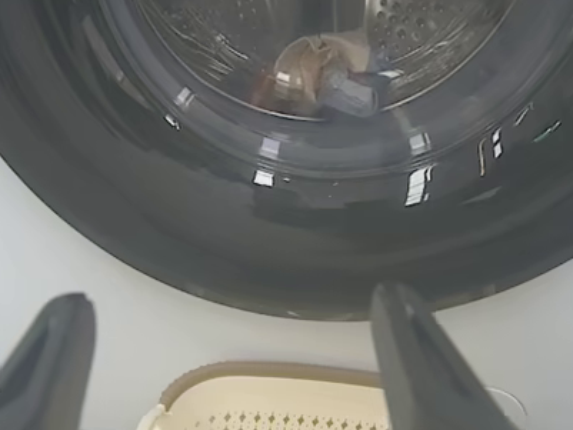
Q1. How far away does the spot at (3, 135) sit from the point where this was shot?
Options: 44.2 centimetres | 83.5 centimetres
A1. 44.2 centimetres

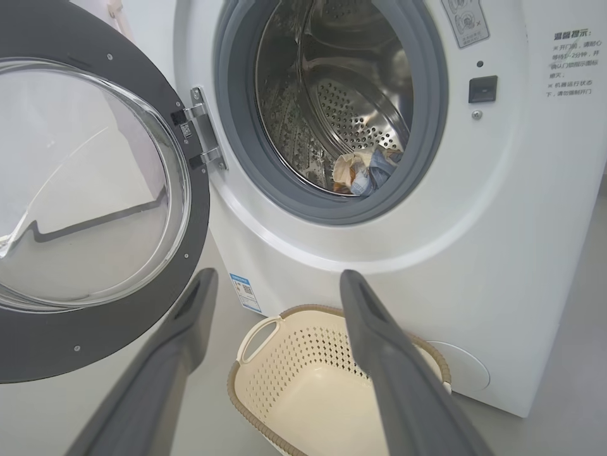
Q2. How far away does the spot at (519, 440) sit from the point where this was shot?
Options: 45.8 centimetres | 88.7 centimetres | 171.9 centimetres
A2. 45.8 centimetres

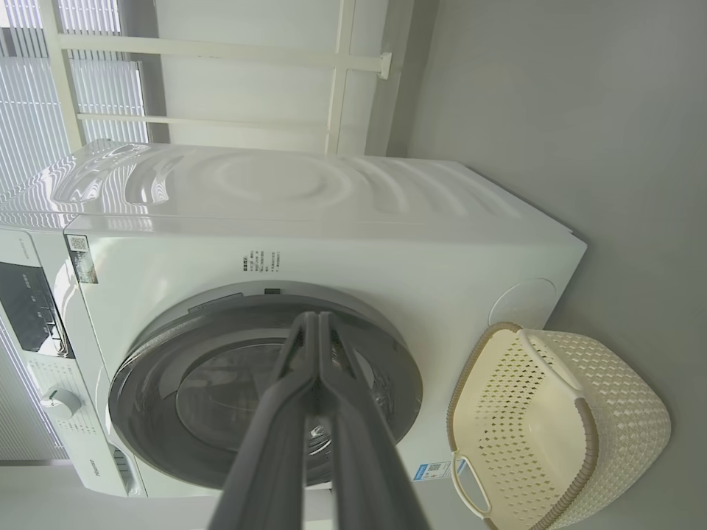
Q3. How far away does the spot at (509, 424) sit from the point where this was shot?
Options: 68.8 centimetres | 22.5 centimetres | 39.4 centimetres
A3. 68.8 centimetres

